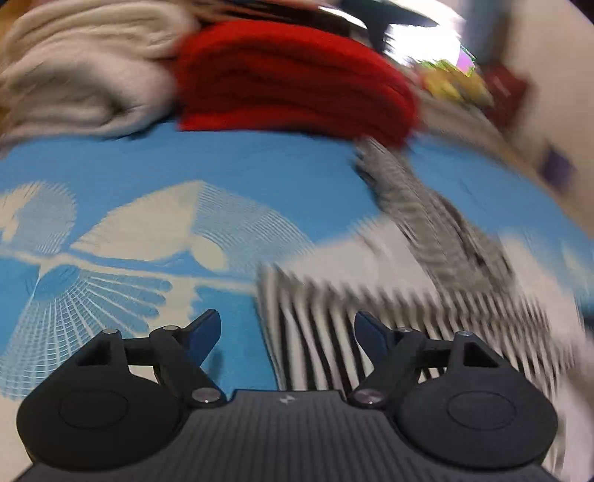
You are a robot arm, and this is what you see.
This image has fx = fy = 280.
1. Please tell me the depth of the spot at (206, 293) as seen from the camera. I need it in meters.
0.232
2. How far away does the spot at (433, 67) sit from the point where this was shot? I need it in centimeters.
104.9
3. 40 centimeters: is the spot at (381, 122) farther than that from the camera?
yes
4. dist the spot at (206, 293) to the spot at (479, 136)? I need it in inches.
58.3
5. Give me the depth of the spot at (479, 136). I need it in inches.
42.8
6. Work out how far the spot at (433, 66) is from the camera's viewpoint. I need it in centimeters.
105.2
